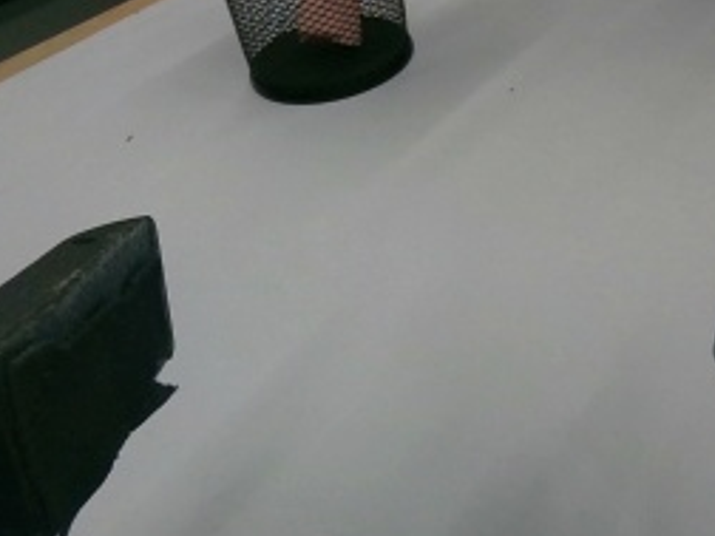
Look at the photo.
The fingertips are 2.6 in off the table.
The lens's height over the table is 5.4 in.
